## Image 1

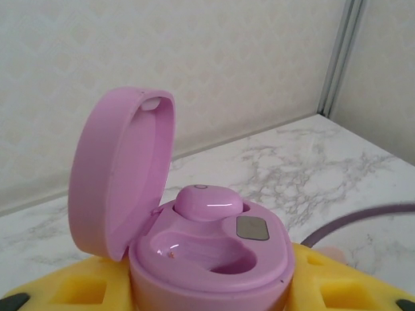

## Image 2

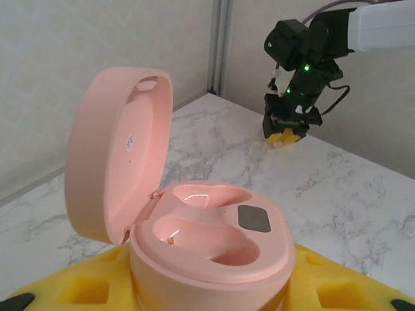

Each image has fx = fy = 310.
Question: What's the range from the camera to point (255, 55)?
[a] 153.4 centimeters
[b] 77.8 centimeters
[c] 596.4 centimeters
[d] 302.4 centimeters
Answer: [b] 77.8 centimeters

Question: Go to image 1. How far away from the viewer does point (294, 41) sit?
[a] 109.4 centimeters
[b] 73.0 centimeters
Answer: [b] 73.0 centimeters

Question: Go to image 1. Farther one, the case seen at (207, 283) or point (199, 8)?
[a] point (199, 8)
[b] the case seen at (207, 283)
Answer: [a] point (199, 8)

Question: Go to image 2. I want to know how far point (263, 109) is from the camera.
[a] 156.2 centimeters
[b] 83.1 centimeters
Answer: [b] 83.1 centimeters

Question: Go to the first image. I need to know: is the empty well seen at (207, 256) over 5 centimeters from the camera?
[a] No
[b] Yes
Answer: [b] Yes

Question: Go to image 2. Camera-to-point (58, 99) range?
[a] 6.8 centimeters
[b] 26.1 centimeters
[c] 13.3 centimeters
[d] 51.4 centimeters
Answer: [d] 51.4 centimeters

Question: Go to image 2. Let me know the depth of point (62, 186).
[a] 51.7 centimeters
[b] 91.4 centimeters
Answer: [a] 51.7 centimeters

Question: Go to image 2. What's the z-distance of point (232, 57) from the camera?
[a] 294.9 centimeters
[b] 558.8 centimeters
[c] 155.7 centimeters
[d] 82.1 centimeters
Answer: [d] 82.1 centimeters

